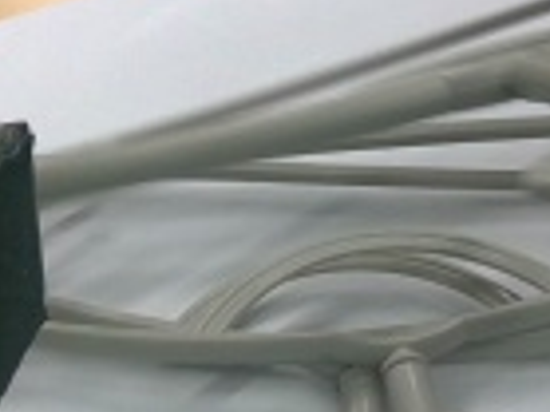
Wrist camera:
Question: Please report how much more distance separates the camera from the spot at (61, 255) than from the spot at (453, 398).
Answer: I'd say 0.064 meters.

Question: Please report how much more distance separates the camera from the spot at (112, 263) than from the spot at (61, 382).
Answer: I'd say 0.047 meters.

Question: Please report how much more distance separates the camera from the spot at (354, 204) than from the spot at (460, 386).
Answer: I'd say 0.079 meters.

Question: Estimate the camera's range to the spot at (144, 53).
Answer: It's about 0.465 meters away.

